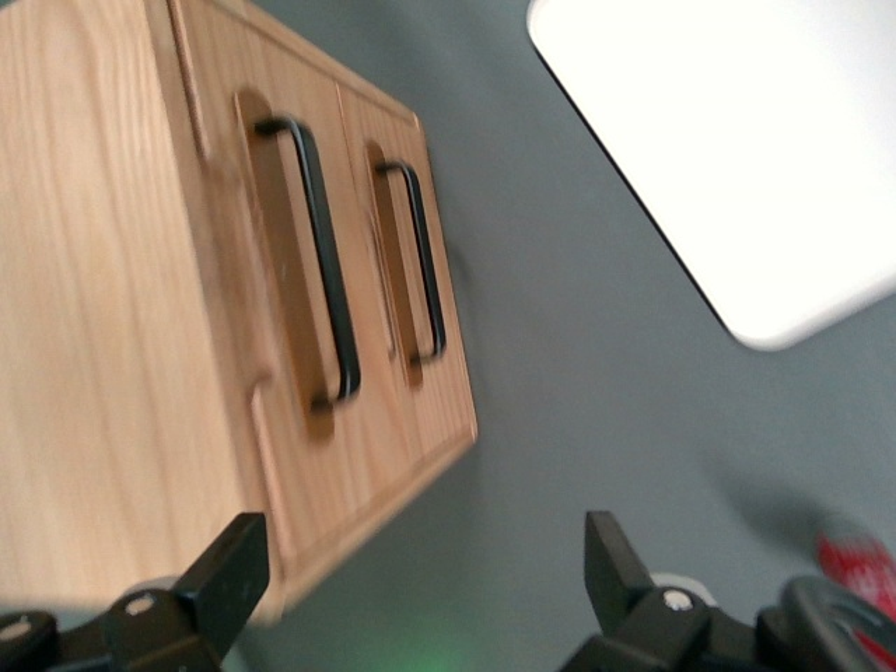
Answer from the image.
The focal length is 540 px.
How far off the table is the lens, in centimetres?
53.8
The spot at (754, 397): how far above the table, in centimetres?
0.0
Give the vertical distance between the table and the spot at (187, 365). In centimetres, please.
33.9
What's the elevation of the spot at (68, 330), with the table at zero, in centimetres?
33.8
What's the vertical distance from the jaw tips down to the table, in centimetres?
40.4
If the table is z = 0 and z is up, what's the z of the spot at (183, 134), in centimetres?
33.2
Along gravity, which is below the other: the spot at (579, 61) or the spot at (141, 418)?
spot at (579, 61)
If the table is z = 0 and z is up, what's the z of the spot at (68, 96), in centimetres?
33.9
